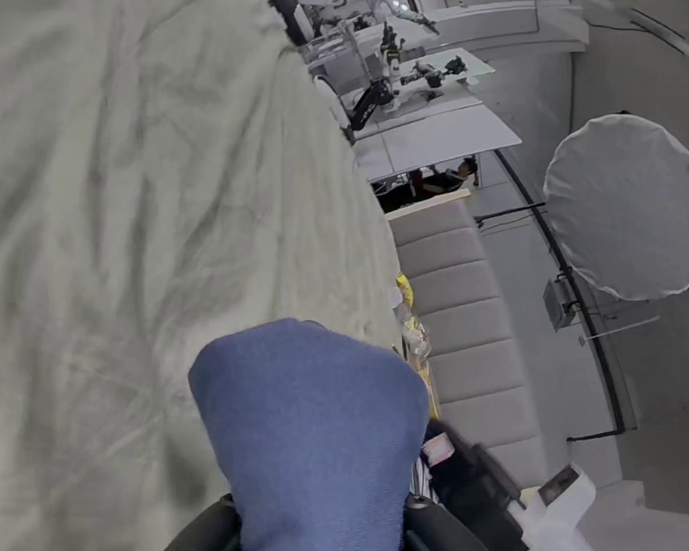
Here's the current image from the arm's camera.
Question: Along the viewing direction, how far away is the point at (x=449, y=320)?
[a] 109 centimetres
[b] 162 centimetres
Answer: a

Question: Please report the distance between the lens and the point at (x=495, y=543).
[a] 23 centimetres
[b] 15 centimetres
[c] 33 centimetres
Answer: b

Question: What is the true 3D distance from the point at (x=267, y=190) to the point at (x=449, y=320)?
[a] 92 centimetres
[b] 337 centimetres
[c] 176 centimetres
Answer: a

